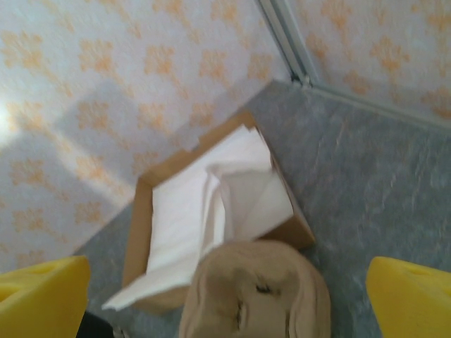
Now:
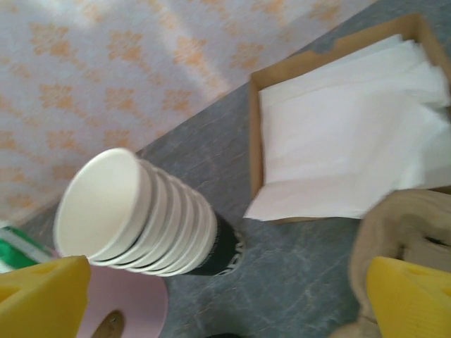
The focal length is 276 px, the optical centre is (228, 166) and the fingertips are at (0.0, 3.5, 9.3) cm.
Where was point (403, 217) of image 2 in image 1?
[235, 273]
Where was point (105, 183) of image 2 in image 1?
out of view
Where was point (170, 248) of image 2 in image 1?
out of view
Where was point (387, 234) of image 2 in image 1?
[212, 293]
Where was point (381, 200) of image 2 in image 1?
[203, 259]
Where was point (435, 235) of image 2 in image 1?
[260, 283]
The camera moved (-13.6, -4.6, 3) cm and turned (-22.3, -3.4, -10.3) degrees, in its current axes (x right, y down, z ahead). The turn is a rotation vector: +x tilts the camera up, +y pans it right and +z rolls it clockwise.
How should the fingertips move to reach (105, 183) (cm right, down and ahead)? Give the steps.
Match in image 1: out of view, so can't triangulate
Estimated depth ≈ 23.9 cm
Right of the camera = (x - centre x) * depth / focal length = (105 - 228) * 23.9 / 276 = -10.7 cm
Down from the camera = (y - centre y) * depth / focal length = (183 - 166) * 23.9 / 276 = 1.5 cm
Offset = (right, down, depth) - fingertips = (-10.7, 1.5, 23.9) - (0.0, 3.5, 9.3) = (-10.7, -2.0, 14.6) cm
Between the fingers? no
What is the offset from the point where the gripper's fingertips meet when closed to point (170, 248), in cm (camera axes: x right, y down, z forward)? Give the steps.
Match in image 1: out of view, so can't triangulate
Estimated depth ≈ 22.2 cm
Right of the camera = (x - centre x) * depth / focal length = (170 - 228) * 22.2 / 276 = -4.7 cm
Down from the camera = (y - centre y) * depth / focal length = (248 - 166) * 22.2 / 276 = 6.6 cm
Offset = (right, down, depth) - fingertips = (-4.7, 6.6, 22.2) - (0.0, 3.5, 9.3) = (-4.7, 3.1, 12.9) cm
Between the fingers? no
